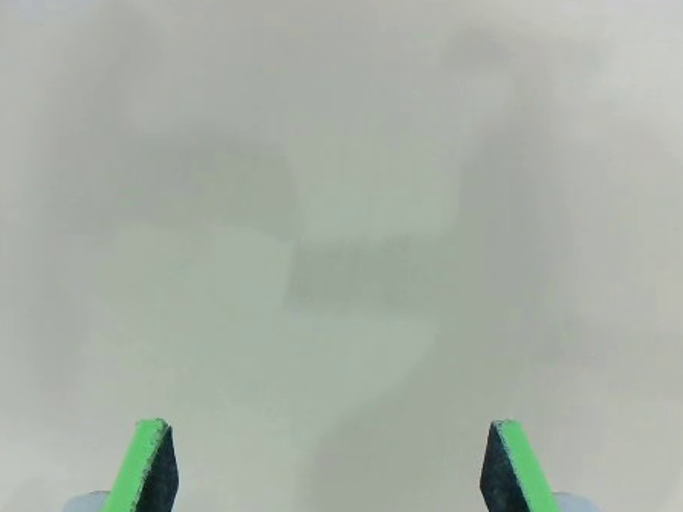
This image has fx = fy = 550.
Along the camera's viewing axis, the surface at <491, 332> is 26.3 centimeters out.
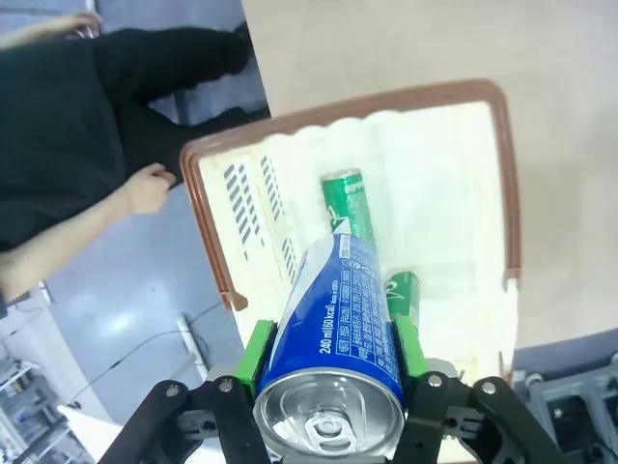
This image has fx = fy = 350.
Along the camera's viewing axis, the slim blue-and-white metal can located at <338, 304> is 12.7 centimeters out.
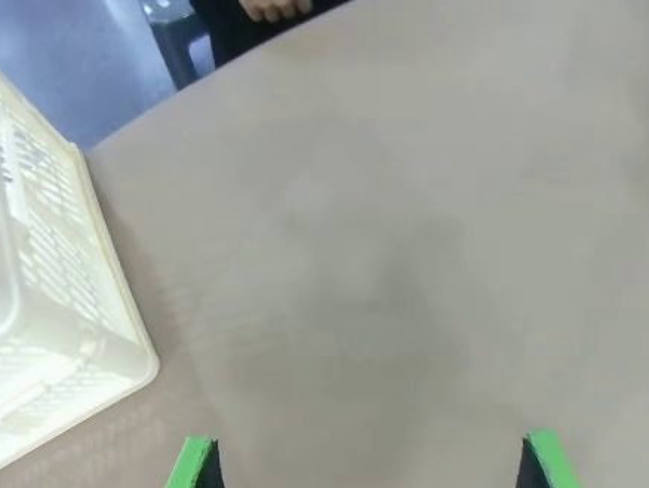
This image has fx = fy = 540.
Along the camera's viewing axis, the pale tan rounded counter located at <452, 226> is 39.3 centimeters out.
